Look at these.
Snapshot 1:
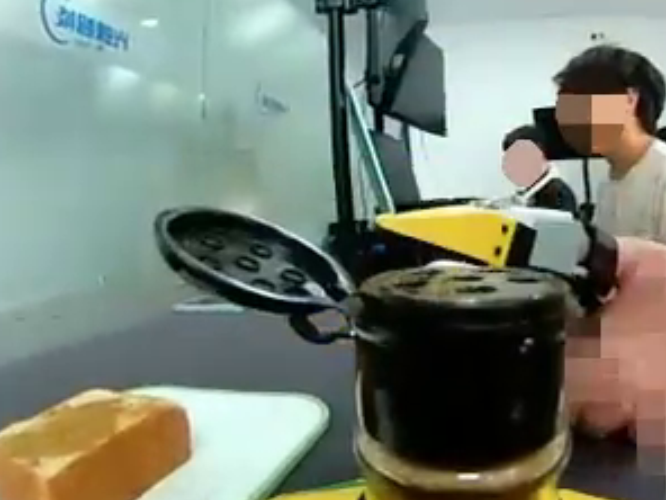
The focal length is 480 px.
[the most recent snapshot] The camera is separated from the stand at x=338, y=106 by 37.8 in.
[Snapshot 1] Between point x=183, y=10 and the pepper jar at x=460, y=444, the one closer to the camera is the pepper jar at x=460, y=444.
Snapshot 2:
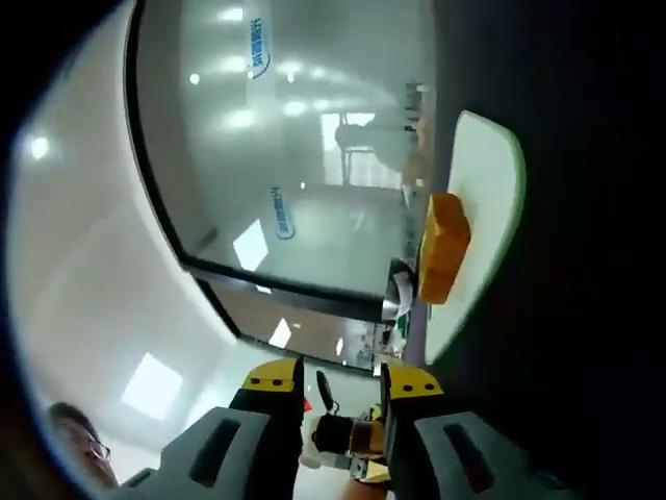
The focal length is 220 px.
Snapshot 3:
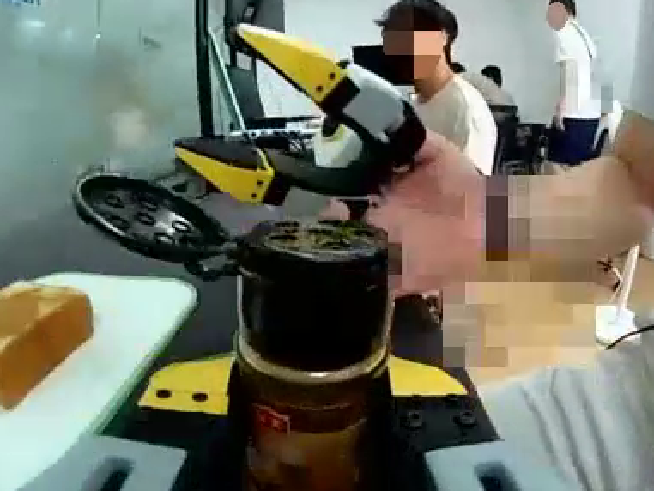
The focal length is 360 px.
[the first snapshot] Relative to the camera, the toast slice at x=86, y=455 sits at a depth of 7.0 in.
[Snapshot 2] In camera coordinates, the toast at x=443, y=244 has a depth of 7.5 in.
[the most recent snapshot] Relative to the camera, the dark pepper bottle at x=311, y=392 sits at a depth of 3.1 in.
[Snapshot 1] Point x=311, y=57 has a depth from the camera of 73.3 in.
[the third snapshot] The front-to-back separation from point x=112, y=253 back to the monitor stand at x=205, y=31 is 15.5 in.
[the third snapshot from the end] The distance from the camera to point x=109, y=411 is 9.1 in.
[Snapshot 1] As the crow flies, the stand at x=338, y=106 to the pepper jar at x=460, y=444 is 37.6 in.
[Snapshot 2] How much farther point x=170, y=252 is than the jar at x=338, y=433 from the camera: 44.1 in.
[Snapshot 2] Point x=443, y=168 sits 14.7 in from the camera.
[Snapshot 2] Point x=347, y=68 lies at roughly 17.8 in from the camera.
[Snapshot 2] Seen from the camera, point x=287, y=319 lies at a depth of 61.0 in.
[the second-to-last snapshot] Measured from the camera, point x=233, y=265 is 46.6 in away.
